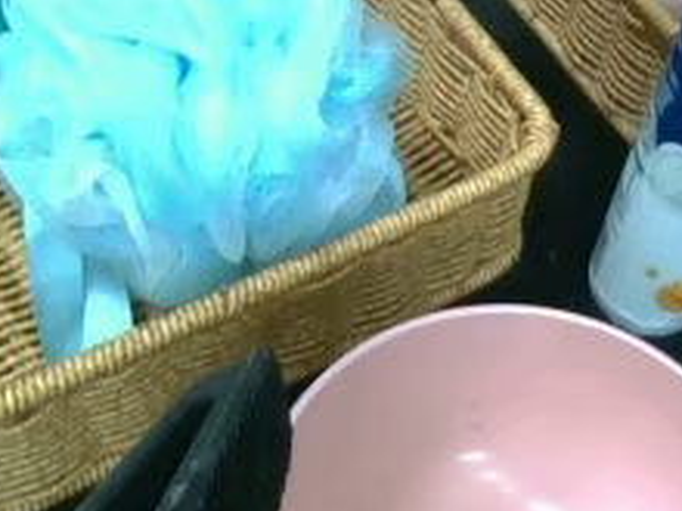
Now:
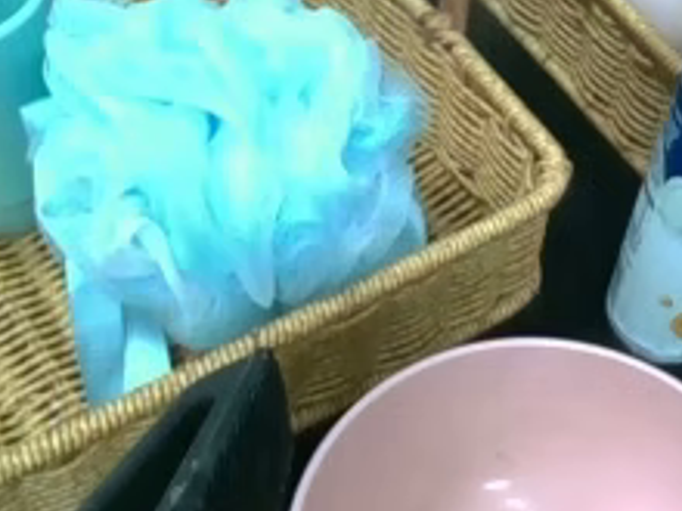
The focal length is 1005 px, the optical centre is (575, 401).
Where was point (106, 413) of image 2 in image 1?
[65, 370]
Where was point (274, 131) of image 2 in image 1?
[248, 77]
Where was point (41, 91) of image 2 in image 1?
[0, 25]
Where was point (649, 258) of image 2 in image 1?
[636, 226]
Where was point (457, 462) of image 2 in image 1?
[432, 432]
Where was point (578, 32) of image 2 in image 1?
out of view
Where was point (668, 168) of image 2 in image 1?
[659, 133]
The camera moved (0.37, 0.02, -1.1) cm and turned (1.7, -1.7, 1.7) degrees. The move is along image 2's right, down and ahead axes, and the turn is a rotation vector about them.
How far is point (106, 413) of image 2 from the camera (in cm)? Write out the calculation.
Match in image 1: (65, 370)
Lens distortion: small
Without the rotation = (65, 370) rotated by (-1.7, 1.7, -1.7) degrees = (102, 415)
Disparity in x = 102 - 106 = -4 px, too small to triangulate
Estimated depth ≈ 28.7 cm
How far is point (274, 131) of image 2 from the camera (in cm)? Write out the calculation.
Match in image 1: (248, 77)
Lens distortion: small
Without the rotation = (248, 77) rotated by (-1.7, 1.7, -1.7) degrees = (275, 122)
Disparity in y = 122 - 131 = -9 px, too small to triangulate
Estimated depth ≈ 30.6 cm
